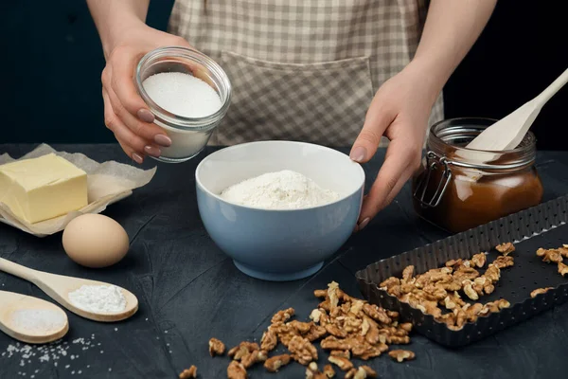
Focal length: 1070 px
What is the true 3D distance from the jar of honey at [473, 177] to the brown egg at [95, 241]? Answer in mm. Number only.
327

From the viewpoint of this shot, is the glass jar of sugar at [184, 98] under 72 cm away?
No

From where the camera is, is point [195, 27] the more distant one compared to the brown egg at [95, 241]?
Yes

